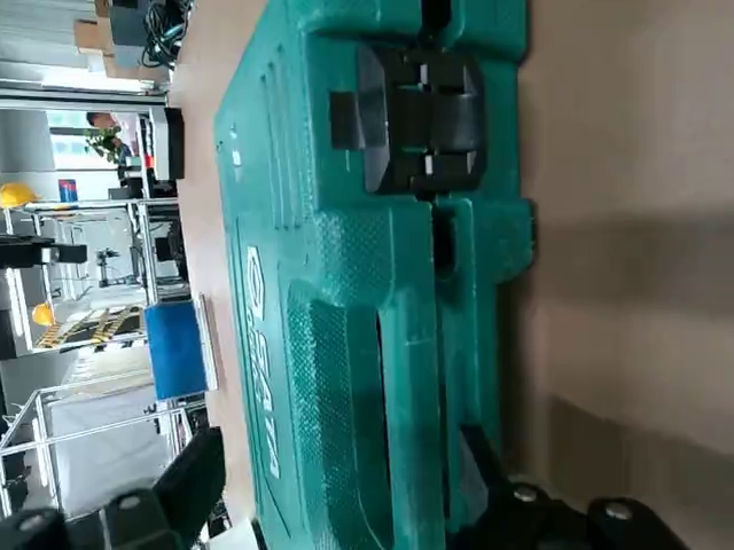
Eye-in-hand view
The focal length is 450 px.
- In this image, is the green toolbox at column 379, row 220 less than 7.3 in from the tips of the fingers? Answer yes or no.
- yes
